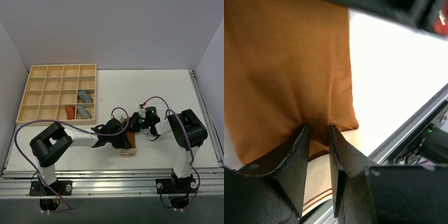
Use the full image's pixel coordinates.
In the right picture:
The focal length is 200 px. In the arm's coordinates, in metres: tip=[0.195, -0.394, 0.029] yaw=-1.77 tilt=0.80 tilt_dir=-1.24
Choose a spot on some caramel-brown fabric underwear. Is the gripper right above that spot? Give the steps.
Caramel-brown fabric underwear: at (281, 57)
Where the gripper would land: (319, 128)
Gap right in the image ≈ -0.024 m
Gap up in the image ≈ 0.058 m
Image right, in the arm's axes = (cos(yaw), sin(yaw)) = (cos(-1.77), sin(-1.77)) = (-0.198, -0.980)
Image up, in the arm's axes = (-sin(yaw), cos(yaw)) = (0.980, -0.198)
Move = gap right · image right + gap up · image up = -0.024 · (-0.198, -0.980) + 0.058 · (0.980, -0.198) = (0.062, 0.012) m
New position = tip + move = (0.195, -0.394) + (0.062, 0.012) = (0.257, -0.382) m
Distance to move = √(0.062² + 0.012²) = 0.063 m
Lined up (within 0.02 m)? 0.063 ≥ 0.02, so no
